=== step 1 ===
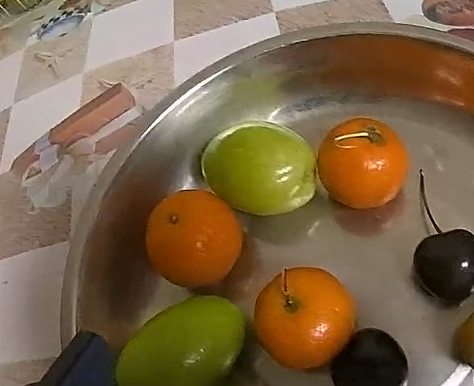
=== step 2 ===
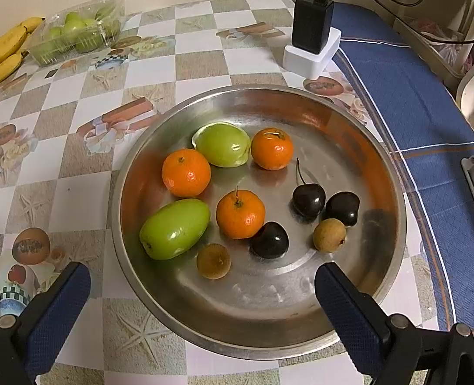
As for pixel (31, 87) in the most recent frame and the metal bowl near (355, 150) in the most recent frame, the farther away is pixel (31, 87) in the most recent frame.
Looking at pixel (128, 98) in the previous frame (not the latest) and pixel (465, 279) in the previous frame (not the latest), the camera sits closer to pixel (465, 279) in the previous frame (not the latest).
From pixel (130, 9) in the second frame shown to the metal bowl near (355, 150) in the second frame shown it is 477 millimetres.
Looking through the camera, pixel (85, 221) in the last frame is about 215 millimetres away.
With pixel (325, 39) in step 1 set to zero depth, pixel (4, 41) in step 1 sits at 154 millimetres.
